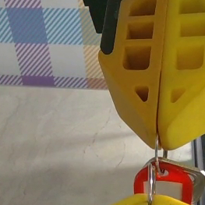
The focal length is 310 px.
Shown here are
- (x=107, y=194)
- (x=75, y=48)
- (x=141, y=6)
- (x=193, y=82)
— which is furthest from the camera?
(x=75, y=48)

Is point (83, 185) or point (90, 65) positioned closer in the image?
point (83, 185)

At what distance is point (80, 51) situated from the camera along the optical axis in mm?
764

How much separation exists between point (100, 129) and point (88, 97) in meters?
0.120

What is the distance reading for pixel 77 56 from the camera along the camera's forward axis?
30.45 inches

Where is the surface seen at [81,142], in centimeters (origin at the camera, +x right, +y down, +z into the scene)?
(-3.5, 7.0, 55.2)

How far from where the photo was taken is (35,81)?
0.840m

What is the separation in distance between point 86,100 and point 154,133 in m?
0.575

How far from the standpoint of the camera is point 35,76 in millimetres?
832

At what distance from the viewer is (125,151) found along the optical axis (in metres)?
0.520

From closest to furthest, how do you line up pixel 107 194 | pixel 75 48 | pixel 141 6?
pixel 141 6
pixel 107 194
pixel 75 48

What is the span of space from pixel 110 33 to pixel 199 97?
44 millimetres

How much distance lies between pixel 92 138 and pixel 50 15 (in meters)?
0.335

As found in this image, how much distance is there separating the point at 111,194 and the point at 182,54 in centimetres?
37.0

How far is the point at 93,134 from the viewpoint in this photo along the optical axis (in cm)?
56.7

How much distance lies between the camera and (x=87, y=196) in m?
0.445

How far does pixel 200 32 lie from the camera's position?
0.108 meters

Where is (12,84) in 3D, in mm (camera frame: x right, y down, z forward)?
(-238, -48, 861)

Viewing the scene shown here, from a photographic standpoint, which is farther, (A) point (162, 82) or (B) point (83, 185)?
(B) point (83, 185)

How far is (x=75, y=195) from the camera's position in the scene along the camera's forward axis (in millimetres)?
449

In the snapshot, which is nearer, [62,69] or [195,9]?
[195,9]

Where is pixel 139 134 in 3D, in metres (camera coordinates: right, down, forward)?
(0.013, 0.012, 0.111)

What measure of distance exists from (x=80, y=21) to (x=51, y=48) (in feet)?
0.351
